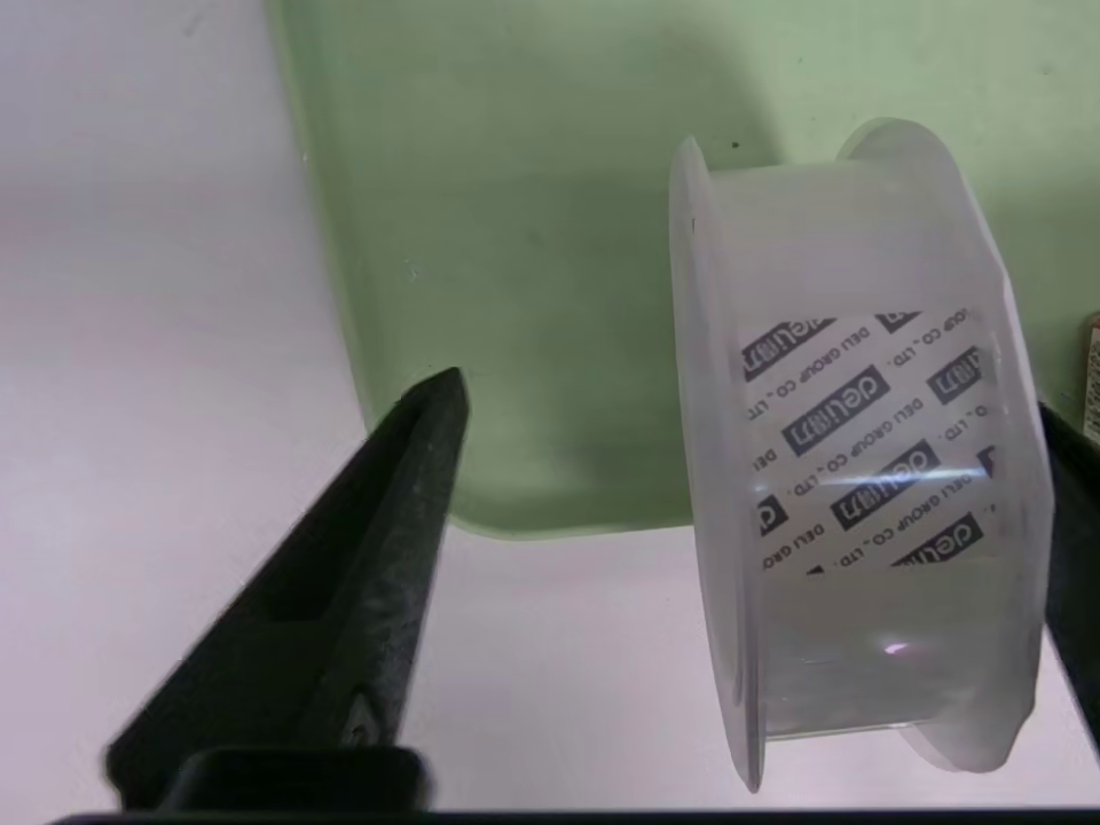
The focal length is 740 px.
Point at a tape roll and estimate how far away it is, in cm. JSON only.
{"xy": [864, 439], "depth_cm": 8.7}
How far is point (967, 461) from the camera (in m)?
0.086
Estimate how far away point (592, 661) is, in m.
0.213
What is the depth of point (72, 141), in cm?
15.5
